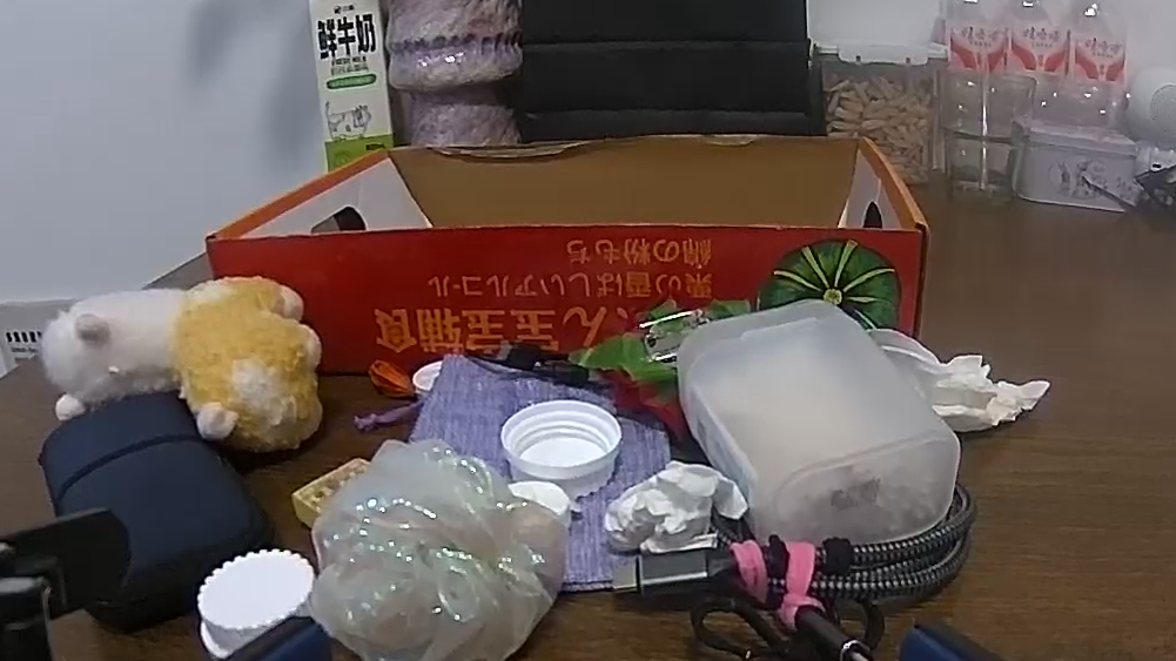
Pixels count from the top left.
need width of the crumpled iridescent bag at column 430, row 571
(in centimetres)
The crumpled iridescent bag at column 430, row 571: about 6.1 cm.
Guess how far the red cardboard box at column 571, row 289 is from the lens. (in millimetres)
Looks like 365 mm.
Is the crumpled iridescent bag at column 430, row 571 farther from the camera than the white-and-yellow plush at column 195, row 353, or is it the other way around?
The more distant is the white-and-yellow plush.
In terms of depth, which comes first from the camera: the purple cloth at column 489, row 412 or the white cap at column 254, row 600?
The white cap is nearer.
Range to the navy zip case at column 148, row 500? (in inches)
About 10.3 in from the camera.
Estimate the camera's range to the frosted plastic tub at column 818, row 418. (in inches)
The frosted plastic tub at column 818, row 418 sits about 10.0 in away.
